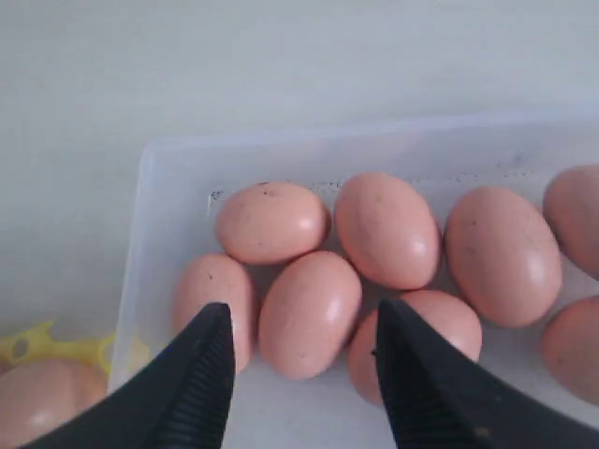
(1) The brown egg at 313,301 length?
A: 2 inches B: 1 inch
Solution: A
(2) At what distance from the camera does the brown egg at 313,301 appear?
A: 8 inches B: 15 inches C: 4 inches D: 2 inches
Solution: A
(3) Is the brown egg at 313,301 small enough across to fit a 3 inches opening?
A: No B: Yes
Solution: B
